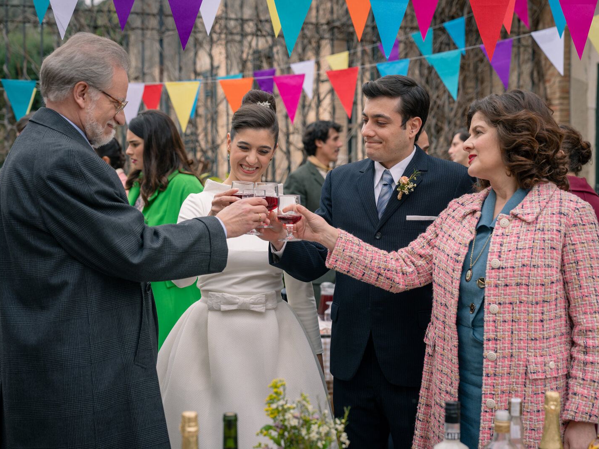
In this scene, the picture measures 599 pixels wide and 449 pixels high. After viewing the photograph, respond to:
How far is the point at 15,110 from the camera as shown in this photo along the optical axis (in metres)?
4.84

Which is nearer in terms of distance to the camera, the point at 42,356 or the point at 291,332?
the point at 42,356

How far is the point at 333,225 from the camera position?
8.85 feet

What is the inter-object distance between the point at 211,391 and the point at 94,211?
86 cm

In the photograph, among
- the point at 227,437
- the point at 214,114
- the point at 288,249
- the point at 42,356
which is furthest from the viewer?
the point at 214,114

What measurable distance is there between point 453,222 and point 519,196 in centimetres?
22

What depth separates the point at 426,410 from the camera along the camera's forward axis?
7.10 ft

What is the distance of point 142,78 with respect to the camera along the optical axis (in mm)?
6457

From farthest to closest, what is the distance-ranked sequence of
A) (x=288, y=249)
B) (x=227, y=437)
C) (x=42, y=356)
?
(x=288, y=249) > (x=42, y=356) > (x=227, y=437)

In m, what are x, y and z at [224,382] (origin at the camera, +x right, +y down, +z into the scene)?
(-0.25, 0.53, 2.30)

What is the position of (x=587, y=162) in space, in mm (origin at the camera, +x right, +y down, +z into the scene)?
(1271, -273, 3006)

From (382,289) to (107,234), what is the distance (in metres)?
1.06

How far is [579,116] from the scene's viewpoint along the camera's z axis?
7.28m

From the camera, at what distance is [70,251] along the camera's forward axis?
1810 millimetres

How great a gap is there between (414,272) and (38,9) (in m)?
1.91

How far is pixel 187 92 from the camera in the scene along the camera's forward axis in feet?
16.5

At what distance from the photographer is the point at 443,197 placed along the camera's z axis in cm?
254

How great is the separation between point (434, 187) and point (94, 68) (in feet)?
4.24

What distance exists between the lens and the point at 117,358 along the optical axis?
1876 mm

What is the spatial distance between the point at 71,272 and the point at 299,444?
32.7 inches

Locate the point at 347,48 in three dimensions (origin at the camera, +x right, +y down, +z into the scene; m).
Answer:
(0.55, -2.05, 7.90)

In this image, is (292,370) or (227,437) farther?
(292,370)

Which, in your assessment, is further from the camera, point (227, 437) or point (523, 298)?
point (523, 298)
